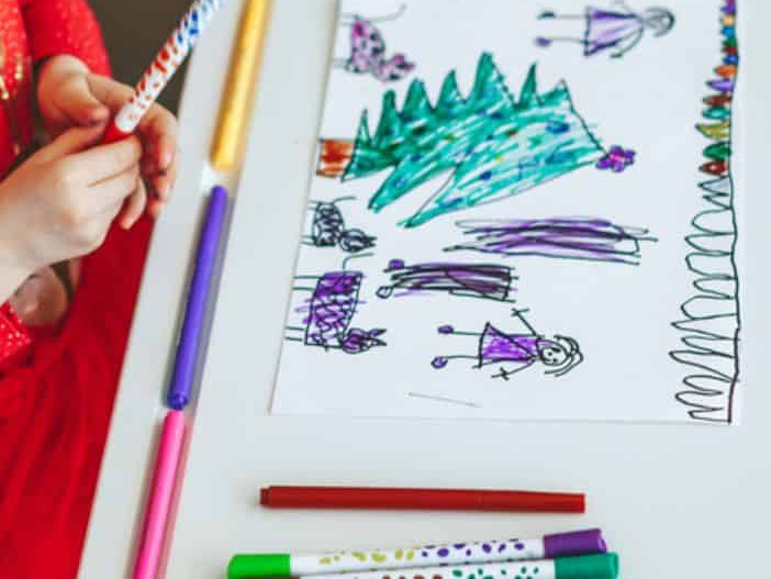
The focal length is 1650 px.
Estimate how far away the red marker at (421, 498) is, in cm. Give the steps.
Edges: (258, 498), (587, 502)
Actual size parallel to the image plane ≈ 14.5 cm
Apparent size = √((587 - 258)² + (502 - 498)²) = 329 px
Depth = focal length · actual size / apparent size = 1650 · 14.5 / 329 = 72.7 cm
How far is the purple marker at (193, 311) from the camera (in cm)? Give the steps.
Edges: (220, 184), (176, 410)
Actual size parallel to the image plane ≈ 11.5 cm
Apparent size = √((220 - 176)² + (410 - 184)²) = 230 px
Depth = focal length · actual size / apparent size = 1650 · 11.5 / 230 = 82.5 cm
